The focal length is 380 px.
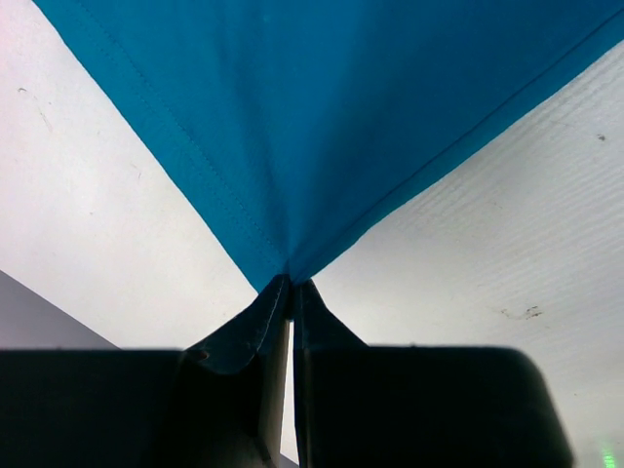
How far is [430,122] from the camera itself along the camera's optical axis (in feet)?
0.408

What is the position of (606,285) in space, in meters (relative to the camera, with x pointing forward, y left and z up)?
(0.155, -0.123, -0.019)

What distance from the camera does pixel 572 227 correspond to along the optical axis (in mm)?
145

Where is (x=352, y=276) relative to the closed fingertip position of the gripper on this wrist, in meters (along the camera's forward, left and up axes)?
(0.046, -0.028, -0.002)

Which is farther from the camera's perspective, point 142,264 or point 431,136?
point 142,264

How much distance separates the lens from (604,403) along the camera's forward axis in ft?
0.641

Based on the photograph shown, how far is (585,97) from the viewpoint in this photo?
0.119 m

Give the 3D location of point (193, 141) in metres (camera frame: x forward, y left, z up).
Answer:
(0.151, 0.045, 0.039)

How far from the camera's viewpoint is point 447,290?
0.598 feet

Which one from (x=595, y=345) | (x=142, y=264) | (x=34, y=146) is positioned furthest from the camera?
(x=142, y=264)

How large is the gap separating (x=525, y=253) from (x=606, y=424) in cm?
12.7

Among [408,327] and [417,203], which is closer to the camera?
[417,203]

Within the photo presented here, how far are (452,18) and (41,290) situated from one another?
34.9cm

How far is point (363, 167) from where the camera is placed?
0.446 ft

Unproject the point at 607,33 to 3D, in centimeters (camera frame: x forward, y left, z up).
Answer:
(10.5, -8.4, 5.7)

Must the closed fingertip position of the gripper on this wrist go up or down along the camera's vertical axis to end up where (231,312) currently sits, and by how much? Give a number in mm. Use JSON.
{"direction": "down", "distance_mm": 30}

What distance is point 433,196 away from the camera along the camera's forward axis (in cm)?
15.5

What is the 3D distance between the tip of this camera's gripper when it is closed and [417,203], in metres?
0.062

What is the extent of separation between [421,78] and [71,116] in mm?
170

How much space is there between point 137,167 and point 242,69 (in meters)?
0.096

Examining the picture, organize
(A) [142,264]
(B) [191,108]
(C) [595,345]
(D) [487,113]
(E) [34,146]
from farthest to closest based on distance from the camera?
(A) [142,264] → (E) [34,146] → (C) [595,345] → (B) [191,108] → (D) [487,113]

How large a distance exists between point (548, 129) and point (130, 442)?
0.147 m

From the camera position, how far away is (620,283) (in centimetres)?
15.3

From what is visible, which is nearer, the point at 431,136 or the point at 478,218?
the point at 431,136

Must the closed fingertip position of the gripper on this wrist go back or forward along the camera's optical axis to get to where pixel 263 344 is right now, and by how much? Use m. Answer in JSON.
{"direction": "back", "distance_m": 0.069}

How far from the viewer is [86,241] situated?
25.1 cm
